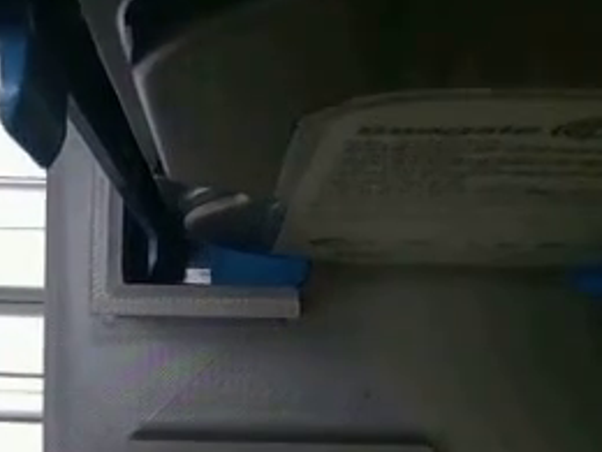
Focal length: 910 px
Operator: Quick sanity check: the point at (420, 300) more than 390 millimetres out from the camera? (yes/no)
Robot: No
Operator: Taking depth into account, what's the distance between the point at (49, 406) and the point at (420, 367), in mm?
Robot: The distance is about 74 millimetres.
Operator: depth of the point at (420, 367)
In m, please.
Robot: I'd say 0.180 metres.
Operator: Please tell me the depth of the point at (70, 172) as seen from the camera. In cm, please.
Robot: The depth is 18.0 centimetres.
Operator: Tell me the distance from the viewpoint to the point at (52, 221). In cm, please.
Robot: Around 17.9 centimetres.
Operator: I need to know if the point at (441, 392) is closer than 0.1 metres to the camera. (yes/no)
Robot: No
